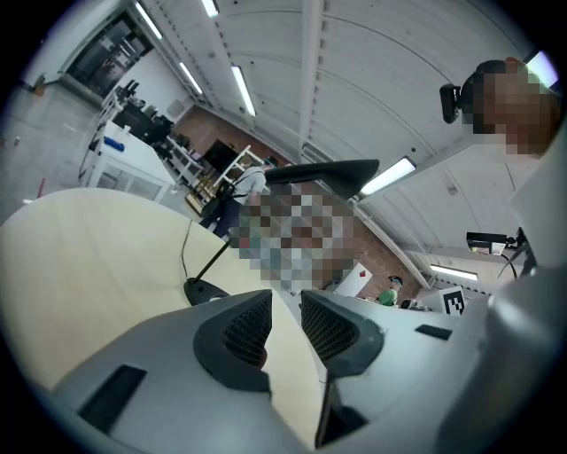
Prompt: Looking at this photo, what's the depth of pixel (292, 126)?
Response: roughly 8.3 feet

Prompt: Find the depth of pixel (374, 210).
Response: roughly 9.6 feet

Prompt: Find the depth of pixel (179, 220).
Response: roughly 1.8 feet

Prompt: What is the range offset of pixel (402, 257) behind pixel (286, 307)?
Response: roughly 7.1 feet

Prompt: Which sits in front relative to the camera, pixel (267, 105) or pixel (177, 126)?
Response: pixel (267, 105)

